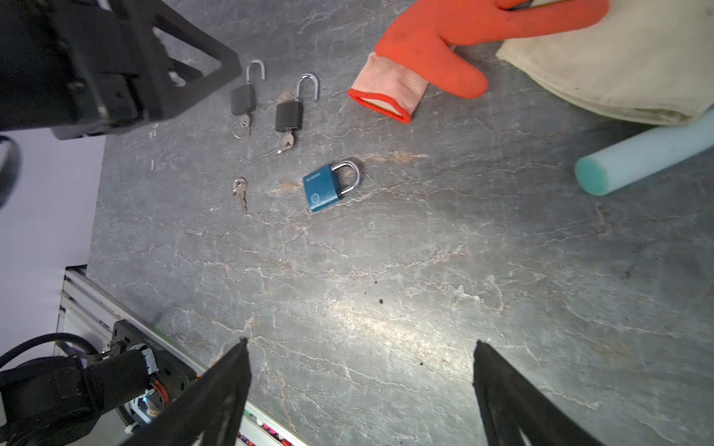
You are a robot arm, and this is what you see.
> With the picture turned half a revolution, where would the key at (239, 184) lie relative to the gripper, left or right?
right
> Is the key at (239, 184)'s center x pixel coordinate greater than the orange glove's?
no
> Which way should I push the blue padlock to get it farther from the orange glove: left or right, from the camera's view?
left
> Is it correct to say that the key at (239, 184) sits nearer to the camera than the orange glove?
no
